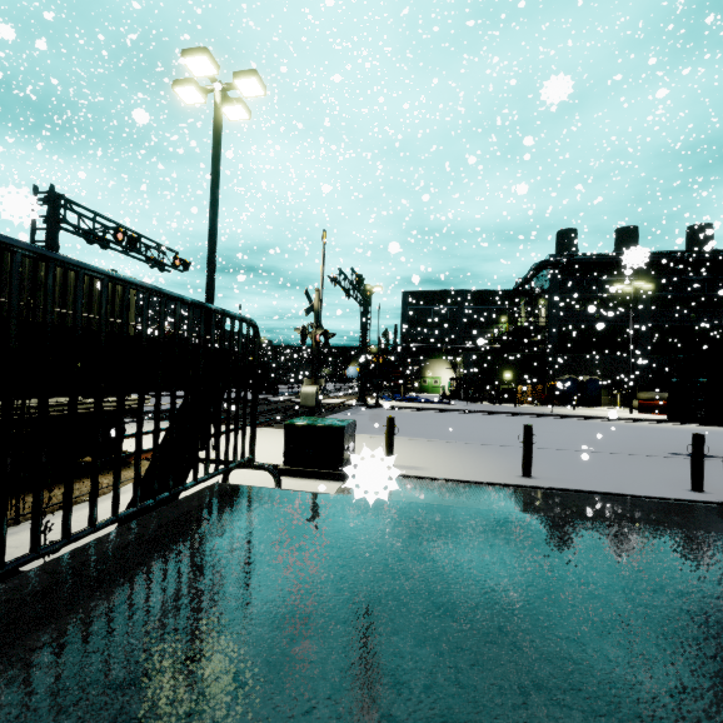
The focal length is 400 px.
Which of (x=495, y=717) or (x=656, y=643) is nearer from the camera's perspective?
(x=495, y=717)

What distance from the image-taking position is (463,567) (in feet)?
4.74

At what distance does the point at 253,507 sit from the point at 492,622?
1.24 m

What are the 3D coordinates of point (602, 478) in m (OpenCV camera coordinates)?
(5.40, 2.65, 9.17)

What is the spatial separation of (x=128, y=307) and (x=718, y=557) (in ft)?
8.03

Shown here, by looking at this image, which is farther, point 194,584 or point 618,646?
point 194,584

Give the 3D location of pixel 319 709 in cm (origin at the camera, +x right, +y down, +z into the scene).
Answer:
(-9, 70, 80)

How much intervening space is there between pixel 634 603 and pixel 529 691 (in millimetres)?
612

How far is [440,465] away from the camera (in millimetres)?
9759

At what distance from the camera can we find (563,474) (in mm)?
9388

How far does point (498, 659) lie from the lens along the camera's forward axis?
0.97 m

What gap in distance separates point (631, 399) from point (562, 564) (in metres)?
35.3

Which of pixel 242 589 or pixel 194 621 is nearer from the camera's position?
pixel 194 621

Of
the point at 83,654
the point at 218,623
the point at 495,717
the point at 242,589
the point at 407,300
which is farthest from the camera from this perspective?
the point at 407,300

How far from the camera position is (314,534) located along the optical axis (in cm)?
167

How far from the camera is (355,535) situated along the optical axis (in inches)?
66.0

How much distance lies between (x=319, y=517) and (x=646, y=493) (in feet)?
28.5

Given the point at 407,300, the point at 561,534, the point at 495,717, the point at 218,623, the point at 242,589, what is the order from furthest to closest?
the point at 407,300 → the point at 561,534 → the point at 242,589 → the point at 218,623 → the point at 495,717

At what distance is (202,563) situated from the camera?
1374 mm

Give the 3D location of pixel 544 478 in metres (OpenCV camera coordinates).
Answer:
(4.00, 2.59, 8.91)

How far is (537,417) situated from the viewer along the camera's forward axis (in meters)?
27.3

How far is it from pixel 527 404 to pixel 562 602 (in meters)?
42.1

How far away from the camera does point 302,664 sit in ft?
3.01
